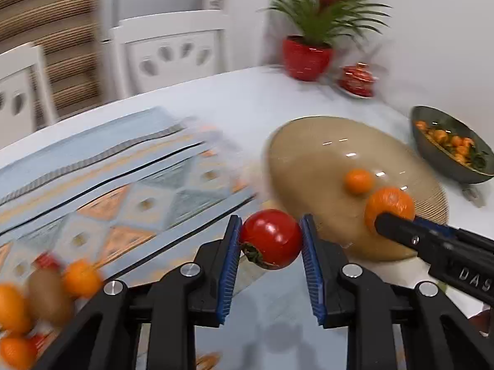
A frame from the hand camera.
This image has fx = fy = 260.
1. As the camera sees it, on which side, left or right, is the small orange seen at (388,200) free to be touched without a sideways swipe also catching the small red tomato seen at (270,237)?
right
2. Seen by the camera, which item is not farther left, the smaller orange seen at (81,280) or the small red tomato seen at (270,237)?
the small red tomato
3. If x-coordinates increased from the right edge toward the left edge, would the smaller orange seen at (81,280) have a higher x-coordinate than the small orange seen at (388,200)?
yes
